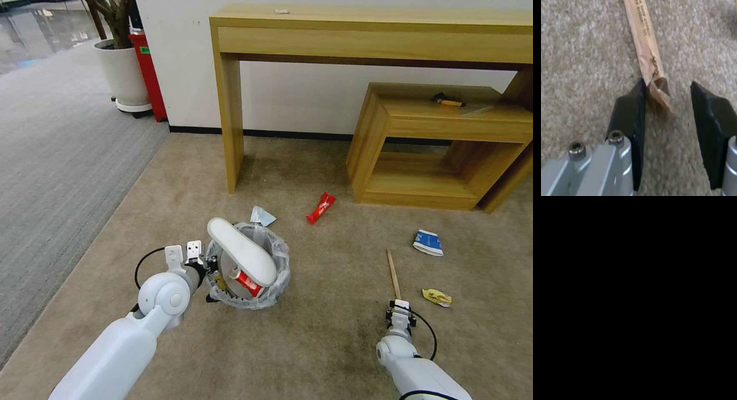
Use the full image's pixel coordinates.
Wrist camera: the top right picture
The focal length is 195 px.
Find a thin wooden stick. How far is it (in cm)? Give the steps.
Pixel: (640, 26)
Edges: (632, 35), (653, 30)
Size in pixels = √((653 − 632)² + (35 − 30)²) = 22 px
Actual size ≈ 1.5 cm
Distance = focal length × actual size / size in pixels = 195 × 1.5 / 22 = 13.3 cm
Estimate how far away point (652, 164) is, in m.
0.12
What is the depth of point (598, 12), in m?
0.15
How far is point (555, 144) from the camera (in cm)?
10.1
